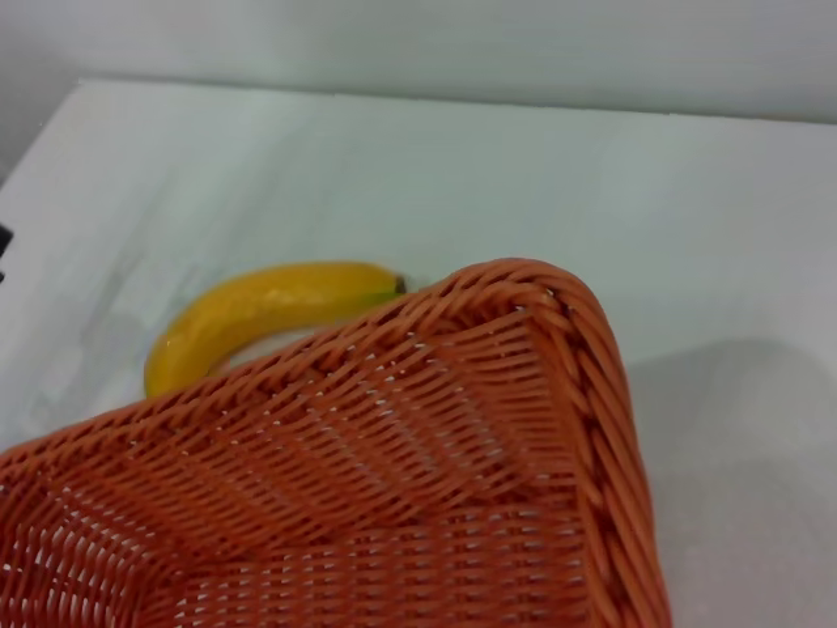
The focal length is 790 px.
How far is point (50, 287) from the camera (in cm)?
64.6
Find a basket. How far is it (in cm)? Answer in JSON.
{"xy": [425, 465], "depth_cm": 33.2}
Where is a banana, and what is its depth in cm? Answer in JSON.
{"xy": [259, 304], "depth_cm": 45.6}
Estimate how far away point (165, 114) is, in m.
0.696
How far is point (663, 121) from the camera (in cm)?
42.2
